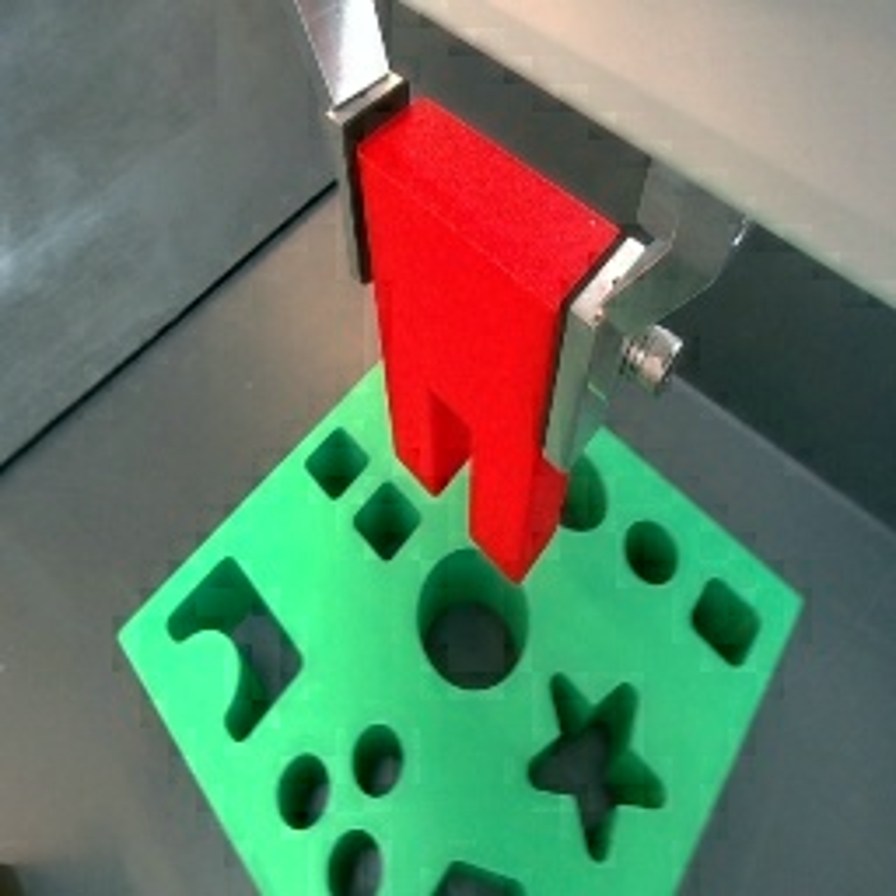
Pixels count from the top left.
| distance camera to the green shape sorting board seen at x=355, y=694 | 240 millimetres |
